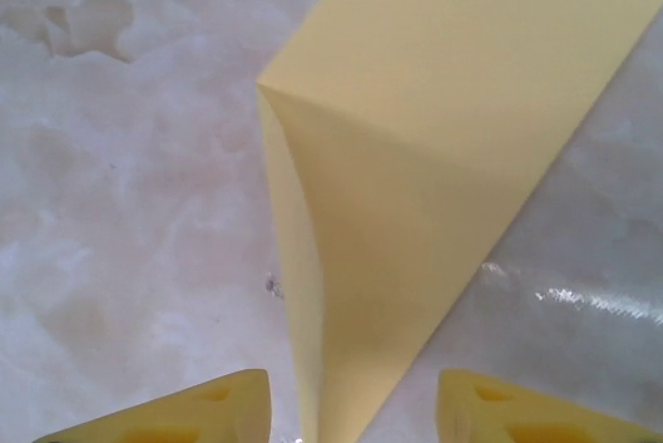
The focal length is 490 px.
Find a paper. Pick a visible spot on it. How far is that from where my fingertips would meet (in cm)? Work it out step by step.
Where the fingertips would meet: pixel (354, 393), depth ≈ 9.3 cm
Paper: pixel (458, 50), depth ≈ 17.0 cm
Forward = object depth - fingertip depth = 17.0 - 9.3 = 7.7 cm
Right of the fingertips ≈ 3.6 cm
Down from the fingertips ≈ -8.9 cm
Straight-line distance = sqrt(forward^2 + right^2 + down^2) = sqrt(7.7^2 + 3.6^2 + (-8.9)^2) = 12.3 cm
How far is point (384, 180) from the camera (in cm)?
16.9
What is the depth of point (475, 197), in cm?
16.4
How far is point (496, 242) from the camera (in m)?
0.162
